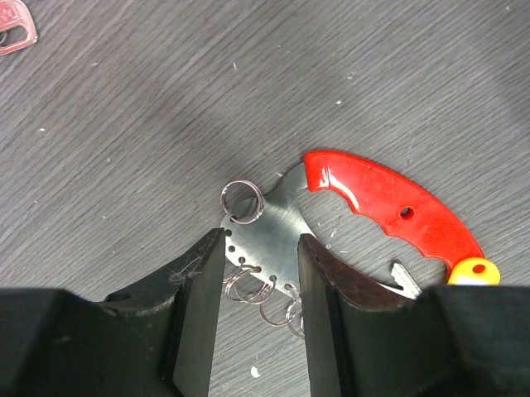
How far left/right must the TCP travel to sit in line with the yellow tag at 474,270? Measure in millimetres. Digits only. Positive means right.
114
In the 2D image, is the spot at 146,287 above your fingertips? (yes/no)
no
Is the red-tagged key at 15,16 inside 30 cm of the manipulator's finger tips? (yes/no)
yes
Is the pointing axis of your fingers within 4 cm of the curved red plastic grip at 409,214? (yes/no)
no
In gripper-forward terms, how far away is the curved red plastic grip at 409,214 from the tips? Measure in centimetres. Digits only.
1.8
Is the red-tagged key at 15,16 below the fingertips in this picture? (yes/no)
no
